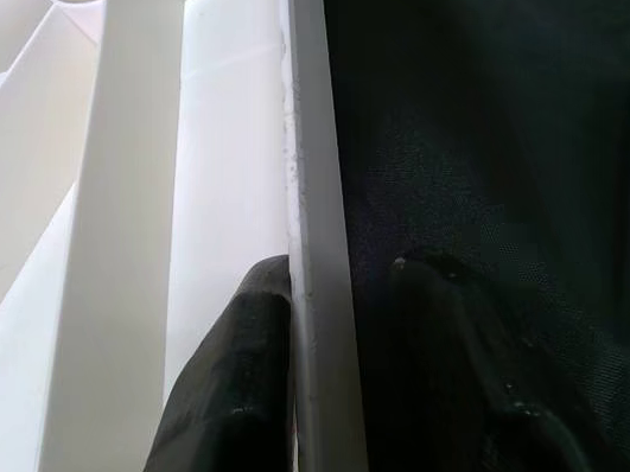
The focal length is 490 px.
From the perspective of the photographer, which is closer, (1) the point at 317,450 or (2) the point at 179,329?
(1) the point at 317,450

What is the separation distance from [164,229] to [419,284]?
8.8 centimetres

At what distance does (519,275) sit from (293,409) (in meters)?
0.065

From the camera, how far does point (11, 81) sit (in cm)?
15.8

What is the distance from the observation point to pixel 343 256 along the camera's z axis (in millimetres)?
106

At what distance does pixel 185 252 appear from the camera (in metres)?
0.144

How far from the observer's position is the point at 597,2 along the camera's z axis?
13.4 centimetres

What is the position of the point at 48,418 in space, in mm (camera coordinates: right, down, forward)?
(-49, 34, 89)

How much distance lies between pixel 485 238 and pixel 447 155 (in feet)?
0.082

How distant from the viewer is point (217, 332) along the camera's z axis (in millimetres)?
70

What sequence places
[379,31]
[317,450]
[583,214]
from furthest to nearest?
[379,31] > [583,214] > [317,450]

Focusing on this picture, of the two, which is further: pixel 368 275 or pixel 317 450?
pixel 368 275

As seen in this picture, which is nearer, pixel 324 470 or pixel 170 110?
pixel 324 470

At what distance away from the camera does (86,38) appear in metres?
0.171

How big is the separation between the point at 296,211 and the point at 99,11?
12.2 centimetres

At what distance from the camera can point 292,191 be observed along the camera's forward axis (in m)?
0.082

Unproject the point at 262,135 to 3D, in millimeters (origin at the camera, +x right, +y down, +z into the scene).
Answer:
(-16, -30, 148)

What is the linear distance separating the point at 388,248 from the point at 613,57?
78 millimetres

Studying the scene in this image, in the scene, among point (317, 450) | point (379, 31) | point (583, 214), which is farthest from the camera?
point (379, 31)

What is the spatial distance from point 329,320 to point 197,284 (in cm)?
6.4

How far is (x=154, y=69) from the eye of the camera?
16.1 cm

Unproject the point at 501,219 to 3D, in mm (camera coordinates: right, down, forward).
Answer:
(45, -4, 116)

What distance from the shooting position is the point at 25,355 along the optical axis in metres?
0.150
